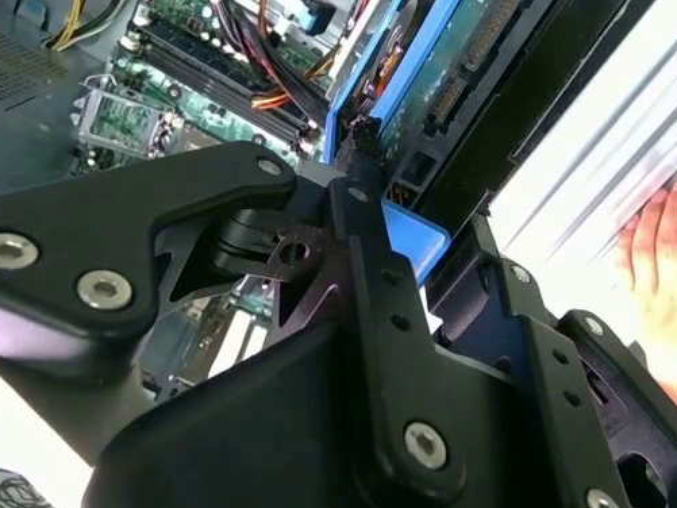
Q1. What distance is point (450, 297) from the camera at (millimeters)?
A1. I'd estimate 134 mm.

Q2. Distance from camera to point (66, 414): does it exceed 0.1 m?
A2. no

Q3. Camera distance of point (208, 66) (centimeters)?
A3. Maybe 40 cm.

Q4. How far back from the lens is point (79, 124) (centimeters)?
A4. That's 42 cm.

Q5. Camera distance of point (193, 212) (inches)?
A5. Estimated at 4 in.

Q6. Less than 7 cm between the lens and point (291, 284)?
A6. no

